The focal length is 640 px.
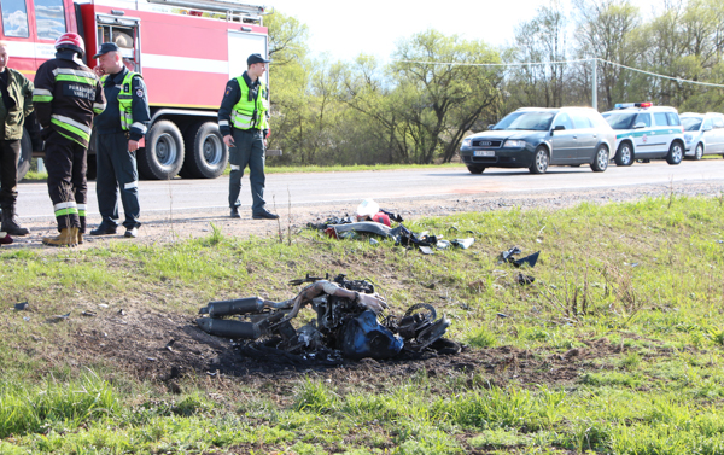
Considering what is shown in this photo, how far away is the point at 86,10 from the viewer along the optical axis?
41.3 feet

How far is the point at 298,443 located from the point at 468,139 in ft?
46.9

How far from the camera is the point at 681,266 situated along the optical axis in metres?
7.43

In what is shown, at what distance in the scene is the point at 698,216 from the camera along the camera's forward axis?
941 cm

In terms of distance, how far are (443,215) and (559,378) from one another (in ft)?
15.3

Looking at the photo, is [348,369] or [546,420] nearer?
[546,420]

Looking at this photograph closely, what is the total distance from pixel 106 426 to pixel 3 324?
4.77 feet

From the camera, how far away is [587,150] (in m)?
17.8

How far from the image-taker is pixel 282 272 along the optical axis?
5.71 m

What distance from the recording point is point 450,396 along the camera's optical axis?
3514 mm

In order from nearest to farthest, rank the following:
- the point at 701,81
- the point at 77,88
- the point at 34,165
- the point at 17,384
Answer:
the point at 17,384 < the point at 77,88 < the point at 34,165 < the point at 701,81

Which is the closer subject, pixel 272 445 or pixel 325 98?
pixel 272 445

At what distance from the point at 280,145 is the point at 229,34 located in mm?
35273

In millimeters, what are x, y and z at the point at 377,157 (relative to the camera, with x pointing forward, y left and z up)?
(53156, -1244, 5771)

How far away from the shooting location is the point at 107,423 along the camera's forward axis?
120 inches

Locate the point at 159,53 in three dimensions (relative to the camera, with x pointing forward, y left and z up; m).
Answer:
(13.80, 4.33, 3.72)

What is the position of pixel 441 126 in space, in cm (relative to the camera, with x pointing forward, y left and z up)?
(5219, -640, 821)

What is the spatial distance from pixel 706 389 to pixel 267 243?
13.2 ft

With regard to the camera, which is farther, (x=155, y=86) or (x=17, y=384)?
(x=155, y=86)

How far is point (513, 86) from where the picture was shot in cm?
5200

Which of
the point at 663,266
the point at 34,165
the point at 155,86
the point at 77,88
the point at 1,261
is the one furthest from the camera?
the point at 34,165

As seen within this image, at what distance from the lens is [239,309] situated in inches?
177

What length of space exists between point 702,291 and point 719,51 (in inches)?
2073
